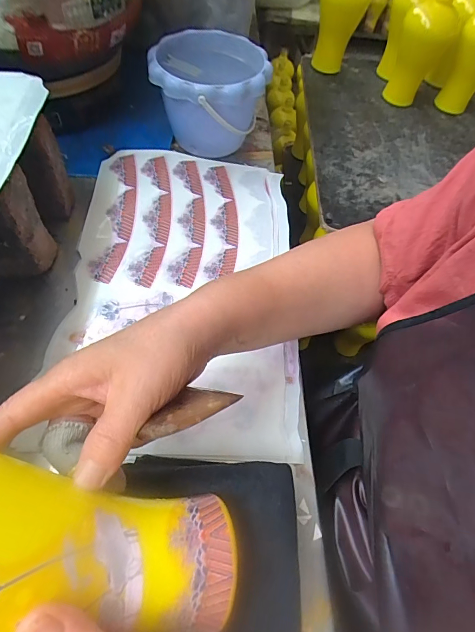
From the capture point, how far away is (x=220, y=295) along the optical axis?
252 millimetres

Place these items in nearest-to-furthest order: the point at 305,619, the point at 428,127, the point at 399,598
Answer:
1. the point at 399,598
2. the point at 305,619
3. the point at 428,127

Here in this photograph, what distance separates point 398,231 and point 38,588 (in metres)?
0.311

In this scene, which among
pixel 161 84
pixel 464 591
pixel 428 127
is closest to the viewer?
pixel 464 591

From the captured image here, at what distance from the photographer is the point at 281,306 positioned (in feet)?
0.926

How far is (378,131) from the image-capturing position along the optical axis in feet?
2.652

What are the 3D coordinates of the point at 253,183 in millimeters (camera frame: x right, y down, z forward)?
(23, -187, 522)

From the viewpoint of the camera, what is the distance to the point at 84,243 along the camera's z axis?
0.445 m

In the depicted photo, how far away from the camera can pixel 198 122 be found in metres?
0.486

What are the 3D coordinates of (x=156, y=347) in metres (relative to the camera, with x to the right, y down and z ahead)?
(-0.048, 0.019, 0.217)

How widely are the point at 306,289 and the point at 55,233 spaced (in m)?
0.327

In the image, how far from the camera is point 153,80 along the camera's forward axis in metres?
0.460

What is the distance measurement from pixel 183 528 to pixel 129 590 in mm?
36

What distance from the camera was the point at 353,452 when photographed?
323 millimetres

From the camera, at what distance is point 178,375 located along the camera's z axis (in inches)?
8.74

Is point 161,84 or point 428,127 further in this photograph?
point 428,127

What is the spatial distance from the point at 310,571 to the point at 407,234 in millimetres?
275

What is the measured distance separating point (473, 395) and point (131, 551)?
18.9cm

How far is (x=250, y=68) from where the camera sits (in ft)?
1.694

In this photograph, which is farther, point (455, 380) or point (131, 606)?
point (455, 380)

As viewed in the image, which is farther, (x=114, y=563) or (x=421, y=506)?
(x=421, y=506)

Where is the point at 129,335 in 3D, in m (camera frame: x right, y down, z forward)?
(-0.067, 0.012, 0.228)

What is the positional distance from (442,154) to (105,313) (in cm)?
75.4
